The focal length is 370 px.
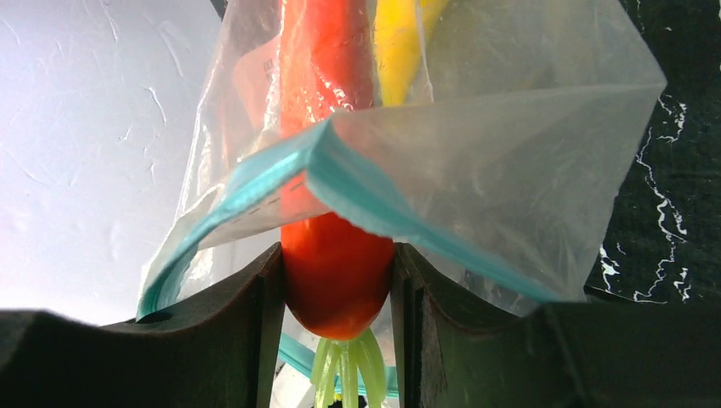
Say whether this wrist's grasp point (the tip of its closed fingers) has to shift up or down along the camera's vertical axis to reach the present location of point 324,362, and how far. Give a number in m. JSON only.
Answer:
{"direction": "down", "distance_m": 0.046}

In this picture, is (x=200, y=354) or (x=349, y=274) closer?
(x=200, y=354)

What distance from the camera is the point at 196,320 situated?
0.226 ft

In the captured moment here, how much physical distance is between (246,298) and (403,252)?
5.7cm

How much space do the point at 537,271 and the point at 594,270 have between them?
38mm

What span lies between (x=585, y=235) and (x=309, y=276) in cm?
20.0

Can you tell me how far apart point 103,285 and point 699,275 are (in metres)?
0.71

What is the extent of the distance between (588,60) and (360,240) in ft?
0.49

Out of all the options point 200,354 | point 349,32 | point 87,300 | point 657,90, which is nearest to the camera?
point 200,354

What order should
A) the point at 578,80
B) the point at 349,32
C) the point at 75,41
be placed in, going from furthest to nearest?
the point at 75,41 → the point at 578,80 → the point at 349,32

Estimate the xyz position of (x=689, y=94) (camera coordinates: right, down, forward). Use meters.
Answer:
(0.142, -0.049, 0.157)

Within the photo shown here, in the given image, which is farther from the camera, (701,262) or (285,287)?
(701,262)

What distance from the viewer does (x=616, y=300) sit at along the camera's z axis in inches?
10.04

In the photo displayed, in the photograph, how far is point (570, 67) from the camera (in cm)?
18.7

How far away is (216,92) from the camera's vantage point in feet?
1.94

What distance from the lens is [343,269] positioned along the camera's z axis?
119 millimetres

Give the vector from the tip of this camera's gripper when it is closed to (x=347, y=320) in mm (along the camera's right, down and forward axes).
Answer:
(4, 22, -23)

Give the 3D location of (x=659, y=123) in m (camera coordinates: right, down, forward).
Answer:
(0.141, -0.040, 0.172)

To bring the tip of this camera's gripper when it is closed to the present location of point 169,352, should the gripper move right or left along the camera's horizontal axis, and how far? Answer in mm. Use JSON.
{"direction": "left", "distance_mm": 19}

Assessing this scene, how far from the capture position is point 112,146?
54.7cm

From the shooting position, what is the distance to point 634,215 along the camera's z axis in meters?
0.21

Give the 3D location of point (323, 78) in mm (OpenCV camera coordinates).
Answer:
(-12, -40, 113)

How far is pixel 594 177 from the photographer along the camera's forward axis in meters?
0.21

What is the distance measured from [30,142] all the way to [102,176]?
9.2 centimetres

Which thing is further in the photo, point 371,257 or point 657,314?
point 371,257

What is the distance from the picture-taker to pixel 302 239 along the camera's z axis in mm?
119

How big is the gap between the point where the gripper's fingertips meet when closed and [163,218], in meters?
0.55
